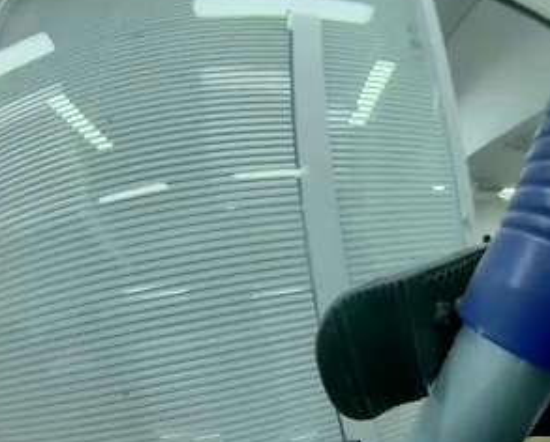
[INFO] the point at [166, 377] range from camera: 702 mm
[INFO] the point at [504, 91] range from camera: 2018 mm
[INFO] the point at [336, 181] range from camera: 801 mm
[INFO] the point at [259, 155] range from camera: 819 mm
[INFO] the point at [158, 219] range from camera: 790 mm
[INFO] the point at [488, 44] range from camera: 2156 mm
